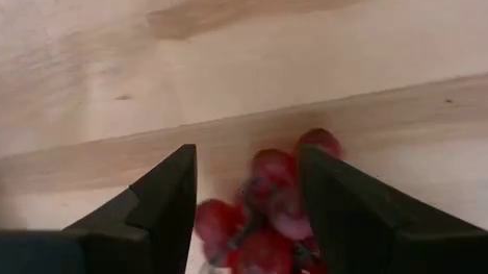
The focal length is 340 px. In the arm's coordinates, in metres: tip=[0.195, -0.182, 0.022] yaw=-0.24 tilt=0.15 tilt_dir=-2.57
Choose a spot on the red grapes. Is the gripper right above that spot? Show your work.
Red grapes: pixel (271, 222)
Going straight down, the gripper lands at: (245, 116)
Offset right in the picture ≈ 0.011 m
Offset up in the picture ≈ -0.027 m
Picture right, in the arm's axes = (cos(yaw), sin(yaw)) = (cos(-0.24), sin(-0.24)) = (0.971, -0.238)
Picture up, in the arm's axes = (-sin(yaw), cos(yaw)) = (0.238, 0.971)
Move = offset right × picture right + offset up × picture up = 0.011 × (0.971, -0.238) + (-0.027) × (0.238, 0.971) = (0.004, -0.029) m
New position = tip + move = (0.195, -0.182) + (0.004, -0.029) = (0.199, -0.211) m
Length of the move = √(0.004² + (-0.029)²) = 0.029 m
Lined up (within 0.02 m)? 0.029 ≥ 0.02, so no
